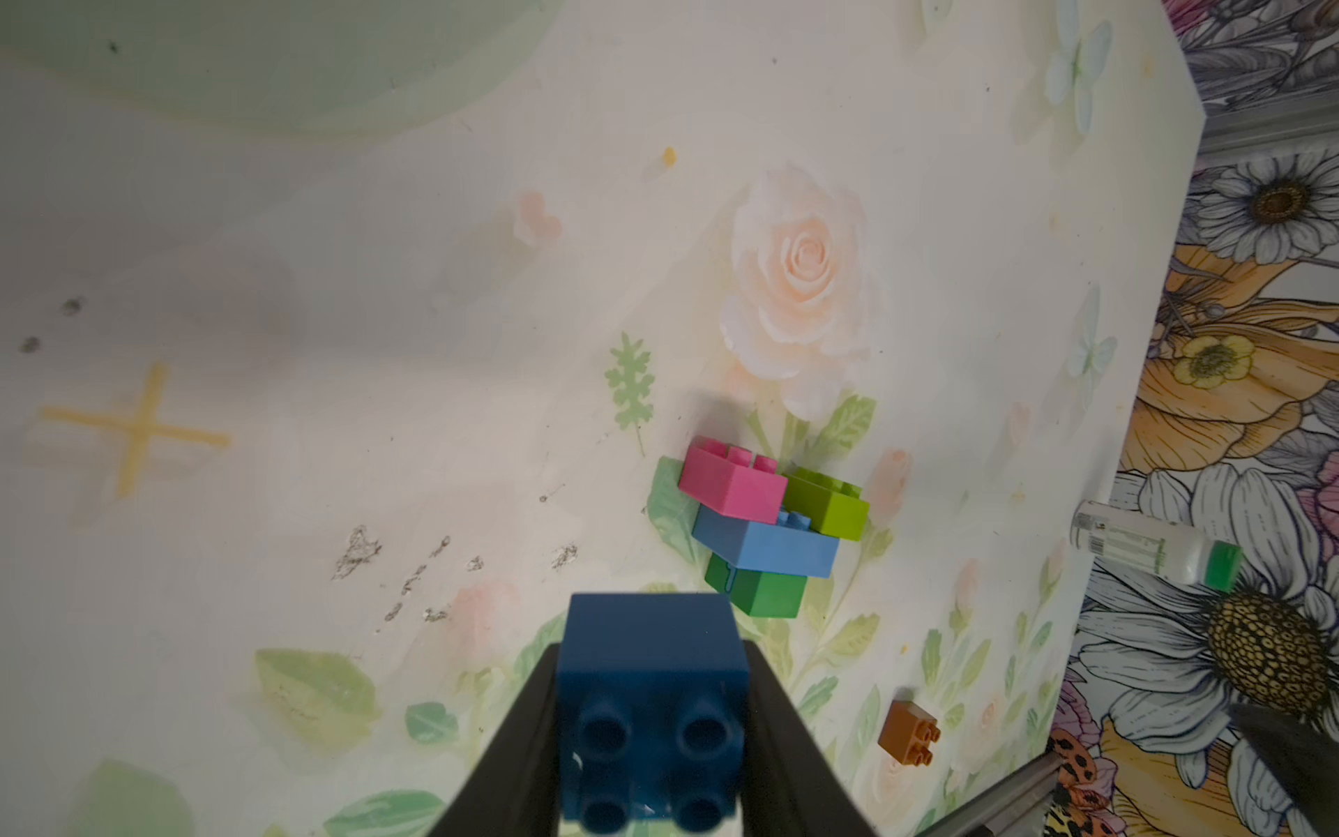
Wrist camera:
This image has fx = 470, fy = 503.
Q1. Assuming they are the same real size, which would fill more of this camera's frame, the pink brick seen at (736, 483) or the dark blue brick seen at (653, 667)? Answer in JSON.
A1. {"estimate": "the dark blue brick"}

Q2. If the gripper traveled in a straight line from the camera to each object, which trip would be shorter, the pink brick seen at (736, 483) or the dark blue brick seen at (653, 667)? Answer in JSON.
A2. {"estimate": "the dark blue brick"}

